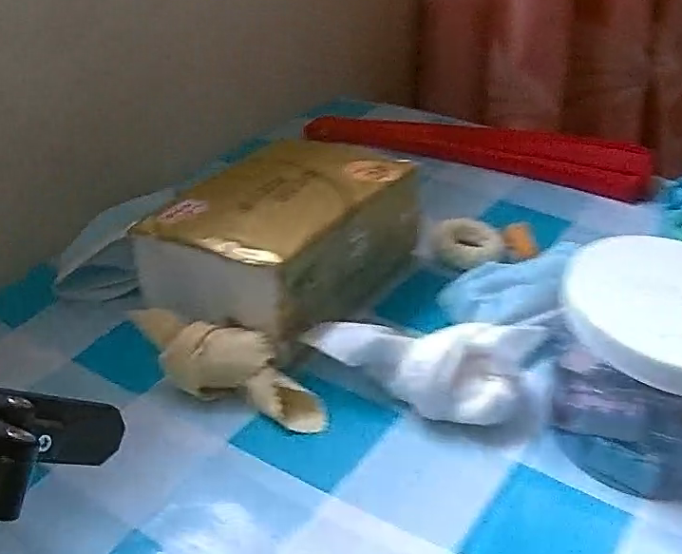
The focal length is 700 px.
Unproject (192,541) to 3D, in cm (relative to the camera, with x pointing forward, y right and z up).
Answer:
(25.6, -5.9, -10.0)

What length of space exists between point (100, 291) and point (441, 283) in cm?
19.8

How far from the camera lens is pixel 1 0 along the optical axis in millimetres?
367

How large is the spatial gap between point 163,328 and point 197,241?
0.043 meters

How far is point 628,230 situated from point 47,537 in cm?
40.5

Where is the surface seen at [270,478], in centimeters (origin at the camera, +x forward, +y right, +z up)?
(28.2, -3.0, -8.2)

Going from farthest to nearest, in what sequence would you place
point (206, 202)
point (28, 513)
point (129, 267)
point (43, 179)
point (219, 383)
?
point (43, 179)
point (129, 267)
point (206, 202)
point (219, 383)
point (28, 513)

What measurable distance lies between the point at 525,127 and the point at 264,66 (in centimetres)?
25.6

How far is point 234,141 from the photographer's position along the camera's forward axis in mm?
590

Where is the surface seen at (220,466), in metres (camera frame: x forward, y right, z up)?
(0.289, -0.052, -0.079)

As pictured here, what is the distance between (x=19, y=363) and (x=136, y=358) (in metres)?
0.069

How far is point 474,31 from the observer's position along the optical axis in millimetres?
723

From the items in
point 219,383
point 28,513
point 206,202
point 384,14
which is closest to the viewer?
point 28,513

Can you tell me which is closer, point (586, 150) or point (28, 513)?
point (28, 513)

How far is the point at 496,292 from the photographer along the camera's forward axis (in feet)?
1.135

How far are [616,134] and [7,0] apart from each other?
613 millimetres

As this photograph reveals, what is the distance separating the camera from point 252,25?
56.1cm

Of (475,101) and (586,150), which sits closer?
(586,150)

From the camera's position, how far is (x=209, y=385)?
1.050 feet

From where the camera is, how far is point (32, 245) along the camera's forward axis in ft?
1.459

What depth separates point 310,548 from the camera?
0.826 feet

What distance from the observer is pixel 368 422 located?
310mm

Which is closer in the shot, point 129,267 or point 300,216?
point 300,216
